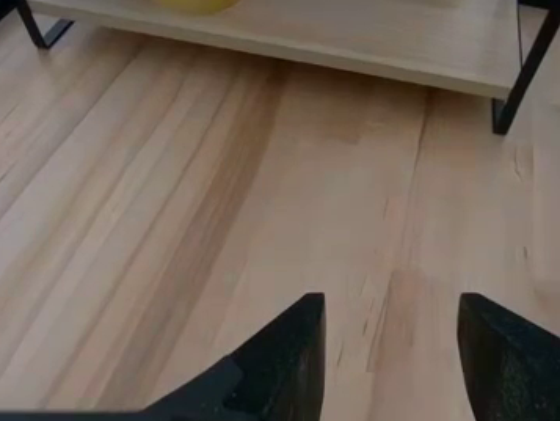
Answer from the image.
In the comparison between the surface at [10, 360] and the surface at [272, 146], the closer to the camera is the surface at [10, 360].
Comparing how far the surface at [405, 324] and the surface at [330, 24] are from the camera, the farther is the surface at [330, 24].
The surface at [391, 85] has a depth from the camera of 44.1cm.
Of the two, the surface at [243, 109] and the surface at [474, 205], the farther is the surface at [243, 109].
